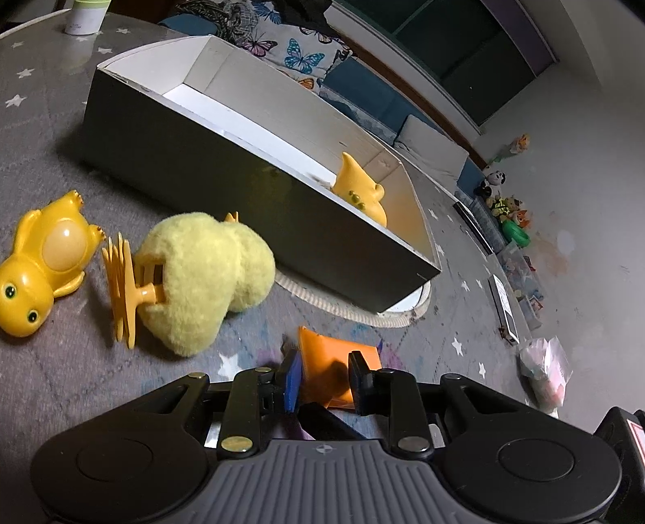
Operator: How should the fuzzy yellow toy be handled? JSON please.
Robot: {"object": "fuzzy yellow toy", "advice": "grip its soft body gently and avoid pulling on its orange feet"}
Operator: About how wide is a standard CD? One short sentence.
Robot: A standard CD is 12 centimetres across.
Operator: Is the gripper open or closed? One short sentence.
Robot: The gripper looks open, with a gap between its two fingers.
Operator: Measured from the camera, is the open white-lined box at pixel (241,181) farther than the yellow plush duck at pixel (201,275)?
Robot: Yes
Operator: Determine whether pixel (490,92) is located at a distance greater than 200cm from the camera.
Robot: Yes
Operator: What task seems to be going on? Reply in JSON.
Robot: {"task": "putting the yellow toys into the open box"}
